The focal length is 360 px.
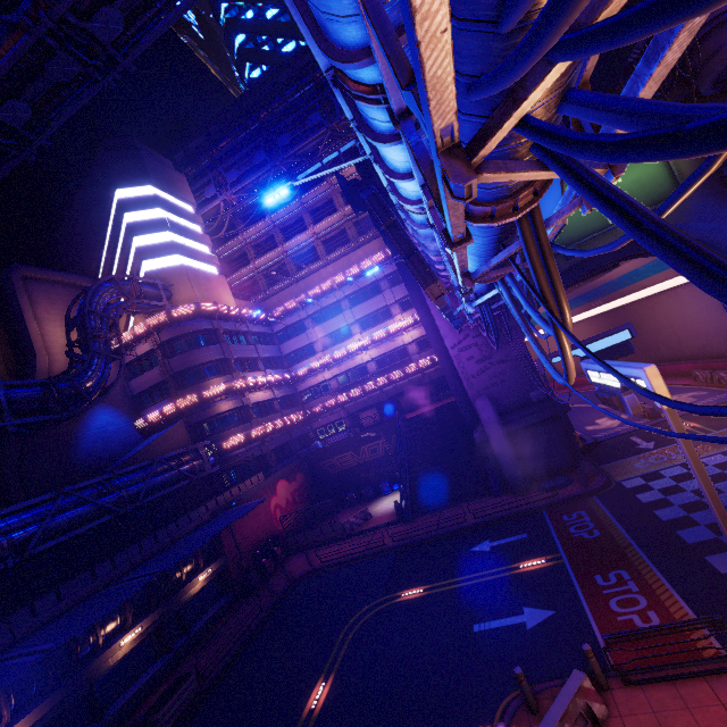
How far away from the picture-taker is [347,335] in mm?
41688

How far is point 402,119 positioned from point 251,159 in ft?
159

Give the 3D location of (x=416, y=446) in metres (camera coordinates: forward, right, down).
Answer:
(31.41, 4.56, 7.21)

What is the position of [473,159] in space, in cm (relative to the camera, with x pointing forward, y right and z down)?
(288, 87, -162)

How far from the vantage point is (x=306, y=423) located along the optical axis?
42.5 m

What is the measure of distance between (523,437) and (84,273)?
137 feet

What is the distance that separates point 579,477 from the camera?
19.8 metres

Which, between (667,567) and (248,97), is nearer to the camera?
(667,567)

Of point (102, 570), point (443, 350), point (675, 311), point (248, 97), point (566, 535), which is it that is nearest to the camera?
point (566, 535)

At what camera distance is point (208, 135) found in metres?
44.8

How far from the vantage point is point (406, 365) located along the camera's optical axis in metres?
38.8

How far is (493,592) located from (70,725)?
18219mm

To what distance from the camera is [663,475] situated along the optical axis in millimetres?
18078

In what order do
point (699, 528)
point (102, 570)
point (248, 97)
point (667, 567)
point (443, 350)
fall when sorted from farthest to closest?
point (248, 97) > point (443, 350) > point (102, 570) > point (699, 528) > point (667, 567)

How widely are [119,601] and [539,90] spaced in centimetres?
1899

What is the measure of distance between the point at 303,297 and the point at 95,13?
30.3 meters

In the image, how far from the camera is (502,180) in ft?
11.4

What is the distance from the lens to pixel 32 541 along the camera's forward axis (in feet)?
48.0

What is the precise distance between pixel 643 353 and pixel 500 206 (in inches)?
1598

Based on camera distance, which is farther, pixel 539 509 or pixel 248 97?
pixel 248 97

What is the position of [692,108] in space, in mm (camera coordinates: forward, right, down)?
(2080, 1882, -1459)

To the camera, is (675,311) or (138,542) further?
(675,311)

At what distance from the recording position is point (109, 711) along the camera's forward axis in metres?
16.1
